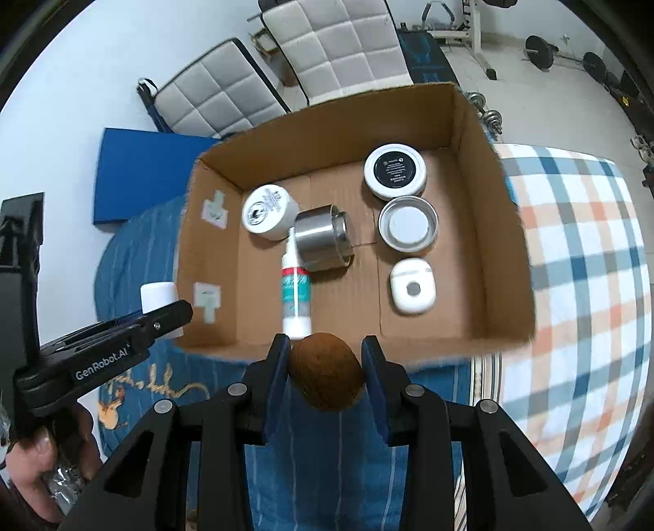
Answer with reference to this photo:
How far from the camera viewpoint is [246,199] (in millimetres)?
358

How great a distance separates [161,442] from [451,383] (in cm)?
26.2

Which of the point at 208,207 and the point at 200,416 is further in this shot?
the point at 208,207

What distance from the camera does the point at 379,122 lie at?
9.29 inches

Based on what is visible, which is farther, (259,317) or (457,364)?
(259,317)

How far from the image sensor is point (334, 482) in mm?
242

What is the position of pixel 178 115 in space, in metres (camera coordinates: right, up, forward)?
(-0.500, 0.547, 0.619)

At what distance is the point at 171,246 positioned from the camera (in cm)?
39.9

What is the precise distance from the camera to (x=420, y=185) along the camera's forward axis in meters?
0.24

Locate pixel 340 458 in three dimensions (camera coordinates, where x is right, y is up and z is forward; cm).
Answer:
(1.8, -22.1, 24.8)

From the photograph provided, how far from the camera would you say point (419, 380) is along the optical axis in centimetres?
23.9

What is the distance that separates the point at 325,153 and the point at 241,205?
0.15 m

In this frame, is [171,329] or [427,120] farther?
[427,120]

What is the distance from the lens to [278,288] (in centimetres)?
31.4

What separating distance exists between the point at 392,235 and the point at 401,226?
1.3 cm

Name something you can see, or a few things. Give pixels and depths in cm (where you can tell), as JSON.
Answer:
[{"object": "small white case", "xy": [412, 292], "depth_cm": 23.5}, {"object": "black-lidded jar", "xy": [395, 172], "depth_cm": 25.4}, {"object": "blue mat", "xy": [143, 172], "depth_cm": 53.6}, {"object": "checked cloth", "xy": [581, 266]}, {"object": "white jar", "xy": [270, 213], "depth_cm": 28.8}, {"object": "cylinder", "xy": [157, 298], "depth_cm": 15.2}]

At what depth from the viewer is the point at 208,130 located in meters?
0.71

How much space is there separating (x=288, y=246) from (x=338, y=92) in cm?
77.2
